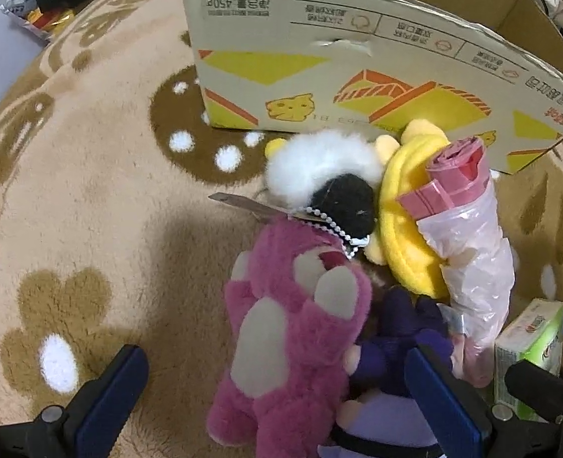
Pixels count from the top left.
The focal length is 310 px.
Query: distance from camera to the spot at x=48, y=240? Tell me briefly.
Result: About 16.4 cm from the camera.
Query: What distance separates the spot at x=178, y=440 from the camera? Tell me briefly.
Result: 12.7 cm or so.
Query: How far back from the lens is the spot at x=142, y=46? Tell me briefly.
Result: Looks like 22.2 cm.
